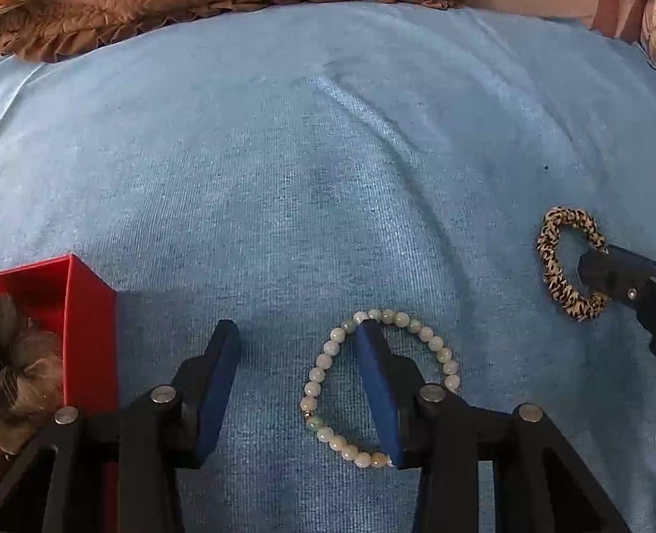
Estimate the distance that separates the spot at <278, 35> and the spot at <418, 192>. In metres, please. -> I'd say 0.180 metres.
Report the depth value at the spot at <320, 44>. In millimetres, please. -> I'd say 214 millimetres.
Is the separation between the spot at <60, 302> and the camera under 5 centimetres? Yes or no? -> No.
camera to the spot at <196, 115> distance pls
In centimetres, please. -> The depth is 17.7 centimetres.
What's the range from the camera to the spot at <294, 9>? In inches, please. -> Approximately 9.8 inches.
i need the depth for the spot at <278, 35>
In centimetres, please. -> 22.2 centimetres or so.
